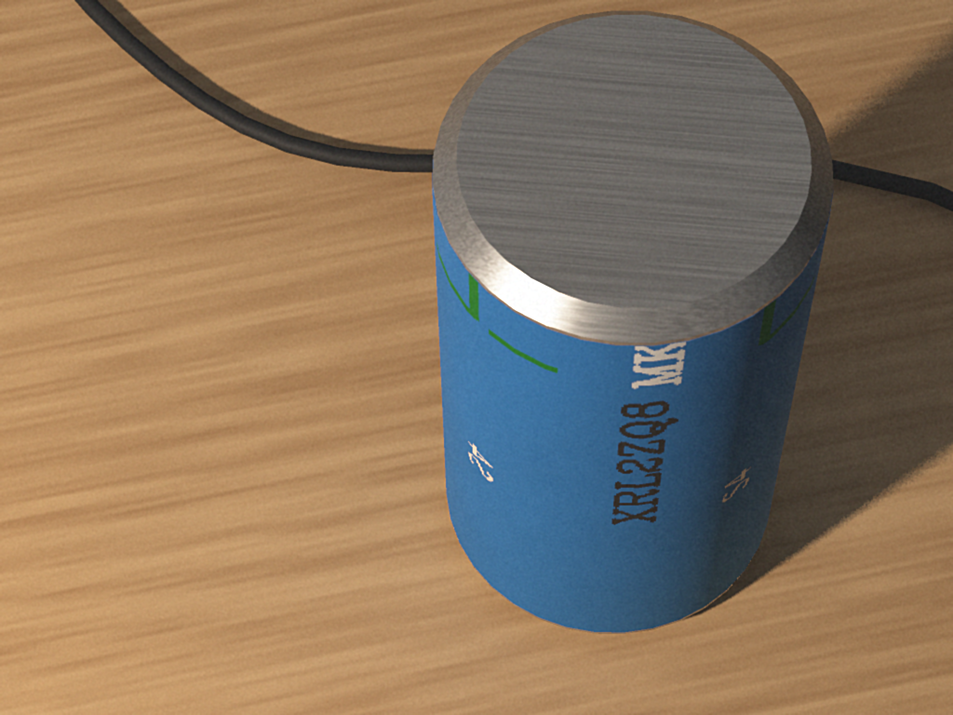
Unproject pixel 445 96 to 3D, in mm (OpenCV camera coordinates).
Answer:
(-7, -59, 567)

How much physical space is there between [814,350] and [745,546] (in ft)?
0.198

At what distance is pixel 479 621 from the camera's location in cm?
50.2

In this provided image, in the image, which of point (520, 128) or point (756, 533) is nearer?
point (520, 128)

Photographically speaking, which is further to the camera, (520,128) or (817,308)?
(817,308)

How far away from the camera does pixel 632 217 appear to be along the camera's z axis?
0.405 metres

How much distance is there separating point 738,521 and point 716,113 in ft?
0.304

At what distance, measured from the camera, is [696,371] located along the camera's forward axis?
1.341 ft

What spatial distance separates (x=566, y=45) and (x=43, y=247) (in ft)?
0.555

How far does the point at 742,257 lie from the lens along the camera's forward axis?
401mm

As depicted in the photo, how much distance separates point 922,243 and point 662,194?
0.154 m

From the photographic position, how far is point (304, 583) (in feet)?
1.664

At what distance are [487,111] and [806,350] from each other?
141 millimetres

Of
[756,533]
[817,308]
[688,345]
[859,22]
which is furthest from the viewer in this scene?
[859,22]

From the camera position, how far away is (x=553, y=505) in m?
0.453

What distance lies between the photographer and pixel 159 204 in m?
0.553

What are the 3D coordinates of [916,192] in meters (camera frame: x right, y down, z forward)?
(0.096, -0.036, 0.549)

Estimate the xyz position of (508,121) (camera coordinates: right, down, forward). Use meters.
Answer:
(0.005, -0.039, 0.414)

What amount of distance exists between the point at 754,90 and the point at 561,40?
0.033 m

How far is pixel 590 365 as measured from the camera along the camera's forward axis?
0.405 meters

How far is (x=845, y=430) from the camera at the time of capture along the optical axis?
523mm

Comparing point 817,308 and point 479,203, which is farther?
point 817,308

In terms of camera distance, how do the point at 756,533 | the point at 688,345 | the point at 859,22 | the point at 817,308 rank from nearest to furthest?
the point at 688,345
the point at 756,533
the point at 817,308
the point at 859,22
